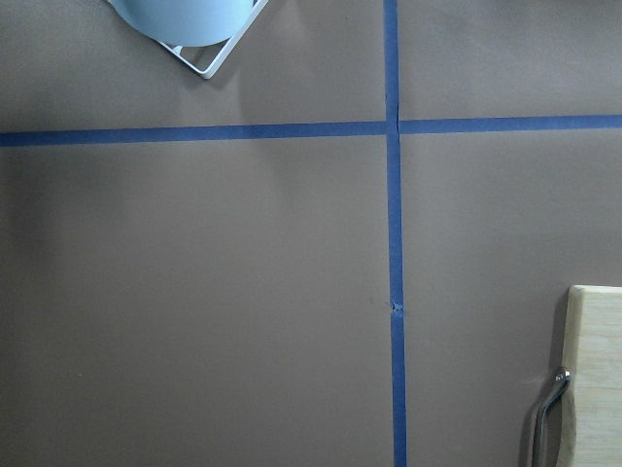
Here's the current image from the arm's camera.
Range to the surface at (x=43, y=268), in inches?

That's 12.9 inches.

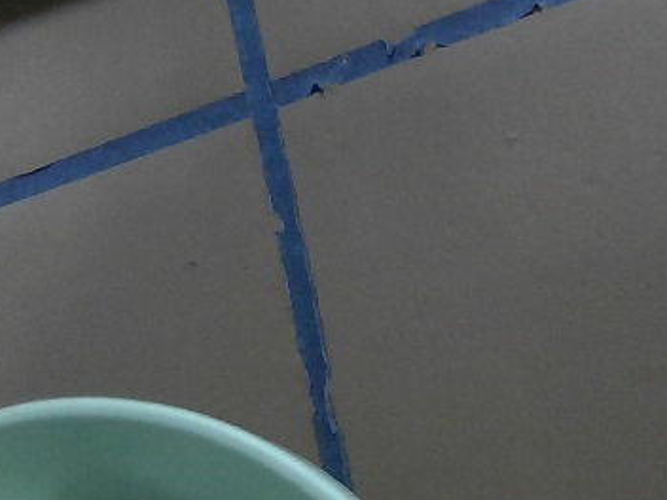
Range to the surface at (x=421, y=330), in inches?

That's 10.9 inches.

